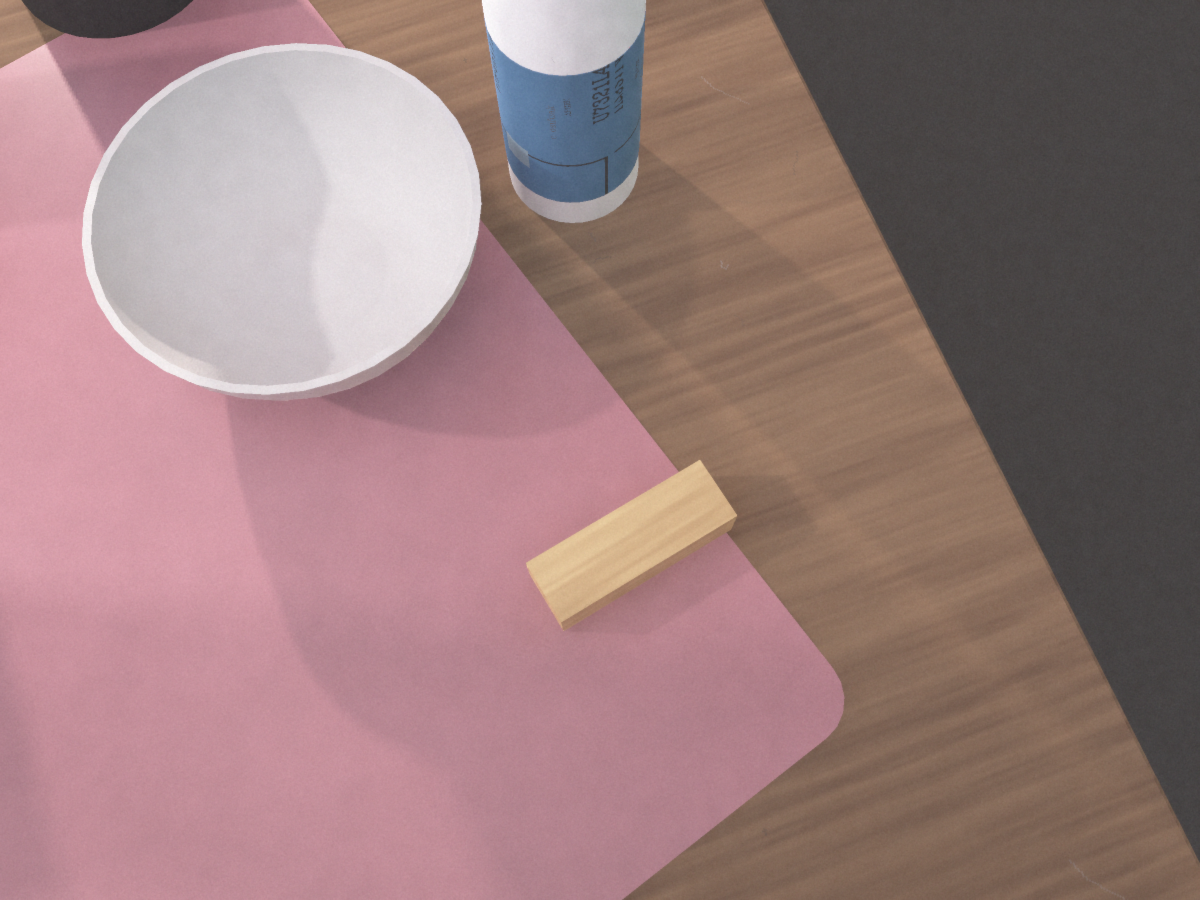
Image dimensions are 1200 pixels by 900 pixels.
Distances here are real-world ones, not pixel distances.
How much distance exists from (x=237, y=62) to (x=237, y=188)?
0.157 feet

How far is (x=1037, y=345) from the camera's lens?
114.6cm

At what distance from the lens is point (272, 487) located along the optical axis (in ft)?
1.251

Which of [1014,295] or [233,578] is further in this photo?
[1014,295]

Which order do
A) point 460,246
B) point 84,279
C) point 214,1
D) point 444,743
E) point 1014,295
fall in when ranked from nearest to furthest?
1. point 444,743
2. point 460,246
3. point 84,279
4. point 214,1
5. point 1014,295

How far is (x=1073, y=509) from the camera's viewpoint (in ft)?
3.573

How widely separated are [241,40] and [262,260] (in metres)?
0.107

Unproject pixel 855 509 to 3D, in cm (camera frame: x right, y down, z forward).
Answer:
(9.1, 2.1, 37.7)

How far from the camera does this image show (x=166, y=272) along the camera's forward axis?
0.386 meters

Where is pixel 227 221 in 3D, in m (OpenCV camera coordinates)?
(-0.143, -0.088, 0.405)

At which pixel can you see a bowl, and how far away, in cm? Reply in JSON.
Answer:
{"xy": [283, 222], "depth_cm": 41.0}

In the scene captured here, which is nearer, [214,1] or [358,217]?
[358,217]

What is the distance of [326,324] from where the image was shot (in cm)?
39.7

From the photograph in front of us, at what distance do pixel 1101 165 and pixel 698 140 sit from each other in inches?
38.44

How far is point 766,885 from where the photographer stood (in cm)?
33.9

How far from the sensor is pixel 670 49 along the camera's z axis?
43.9 cm

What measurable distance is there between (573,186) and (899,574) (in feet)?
0.599

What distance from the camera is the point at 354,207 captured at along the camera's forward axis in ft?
1.349
